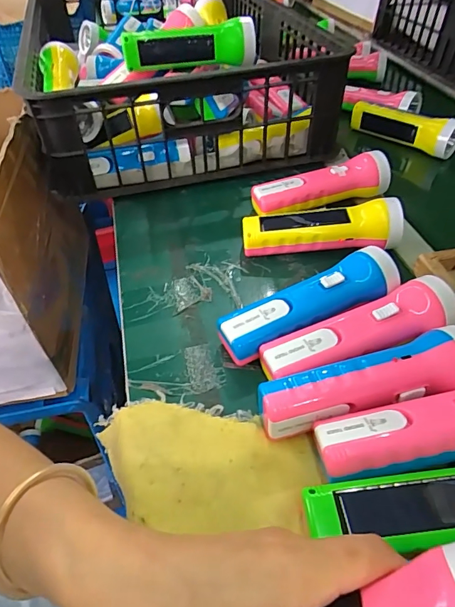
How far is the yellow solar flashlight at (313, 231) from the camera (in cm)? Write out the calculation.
Opposite edges: (241, 231), (404, 221)
True size ≈ 17.2 cm
Size in pixels = sqrt((404 - 241)^2 + (231 - 221)^2) = 163 px
Focal length ≈ 430 px
Depth = focal length * true size / size in pixels = 430 * 17.2 / 163 = 45.4 cm
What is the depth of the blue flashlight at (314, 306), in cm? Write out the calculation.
Opposite edges: (223, 345), (394, 261)
True size ≈ 16.6 cm
Size in pixels = sqrt((394 - 223)^2 + (345 - 261)^2) = 191 px
Depth = focal length * true size / size in pixels = 430 * 16.6 / 191 = 37.4 cm
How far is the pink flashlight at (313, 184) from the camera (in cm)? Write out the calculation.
Opposite edges: (250, 197), (390, 169)
True size ≈ 17.0 cm
Size in pixels = sqrt((390 - 250)^2 + (197 - 169)^2) = 143 px
Depth = focal length * true size / size in pixels = 430 * 17.0 / 143 = 51.1 cm
